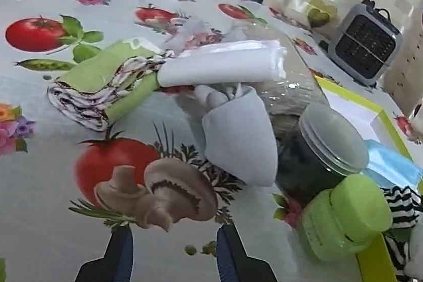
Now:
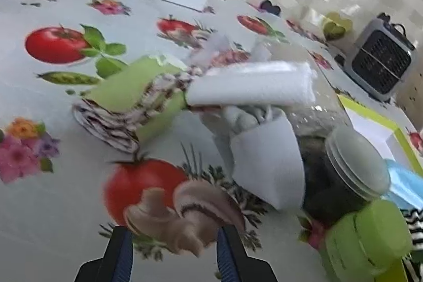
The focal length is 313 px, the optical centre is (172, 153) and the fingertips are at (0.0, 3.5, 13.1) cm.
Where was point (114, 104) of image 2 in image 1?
[85, 84]
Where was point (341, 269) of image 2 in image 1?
[318, 245]
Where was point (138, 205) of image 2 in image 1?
[108, 182]
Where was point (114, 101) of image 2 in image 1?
[84, 82]
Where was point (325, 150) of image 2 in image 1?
[299, 127]
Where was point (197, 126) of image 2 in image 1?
[170, 107]
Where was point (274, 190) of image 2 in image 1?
[245, 165]
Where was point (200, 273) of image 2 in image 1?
[169, 248]
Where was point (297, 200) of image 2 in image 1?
[270, 175]
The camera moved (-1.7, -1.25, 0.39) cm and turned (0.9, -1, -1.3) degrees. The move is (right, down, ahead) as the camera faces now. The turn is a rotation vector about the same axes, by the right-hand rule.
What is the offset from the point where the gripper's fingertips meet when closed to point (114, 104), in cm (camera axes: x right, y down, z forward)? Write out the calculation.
In image 1: (85, 84)
Lens distortion: too large to triangulate
Estimated depth ~ 21.0 cm
Right of the camera = (x - centre x) * depth / focal length = (114 - 172) * 21.0 / 313 = -3.9 cm
Down from the camera = (y - centre y) * depth / focal length = (104 - 153) * 21.0 / 313 = -3.3 cm
Offset = (right, down, depth) - fingertips = (-3.9, -3.3, 21.0) - (0.0, 3.5, 13.1) = (-3.9, -6.8, 7.9) cm
Between the fingers? no
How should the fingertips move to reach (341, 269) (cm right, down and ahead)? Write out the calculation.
In image 1: (318, 245)
Lens distortion: too large to triangulate
Estimated depth ~ 19.6 cm
Right of the camera ~ 12.5 cm
Down from the camera ~ 8.5 cm
Offset = (right, down, depth) - fingertips = (12.5, 8.5, 19.6) - (0.0, 3.5, 13.1) = (12.5, 5.0, 6.5) cm
Between the fingers? no
